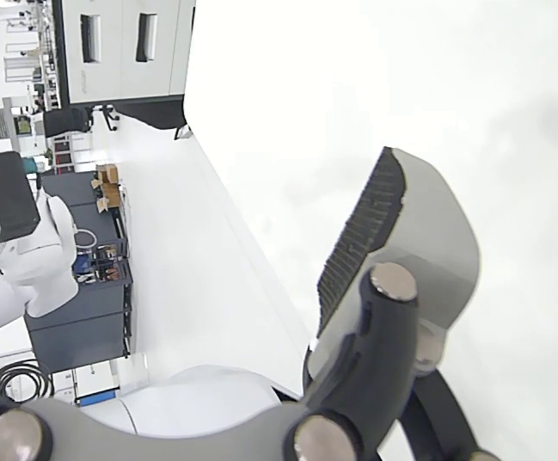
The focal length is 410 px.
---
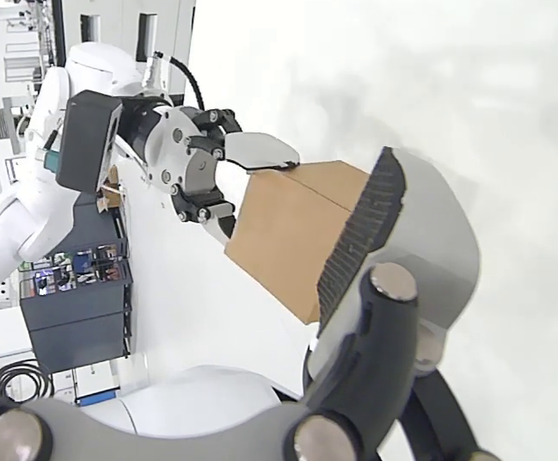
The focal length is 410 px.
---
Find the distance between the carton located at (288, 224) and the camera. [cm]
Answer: 27.2 centimeters
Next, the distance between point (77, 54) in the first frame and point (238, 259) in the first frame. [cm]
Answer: 134.2 centimeters
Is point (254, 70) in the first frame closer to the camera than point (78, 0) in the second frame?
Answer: Yep
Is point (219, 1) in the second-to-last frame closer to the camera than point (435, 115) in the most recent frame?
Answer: Nope
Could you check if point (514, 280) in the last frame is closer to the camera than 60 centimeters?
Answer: Yep
